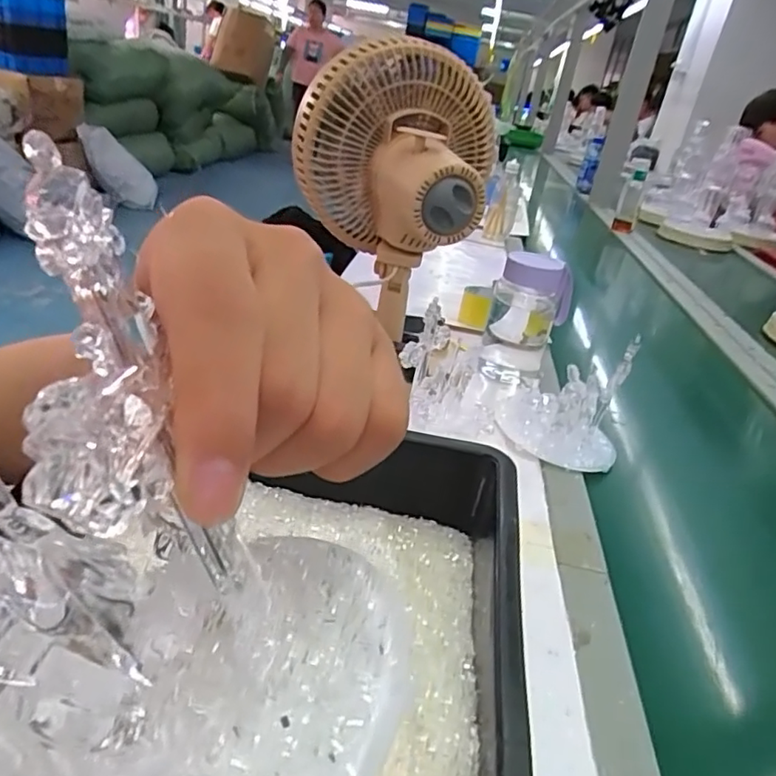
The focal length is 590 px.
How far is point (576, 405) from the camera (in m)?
0.549
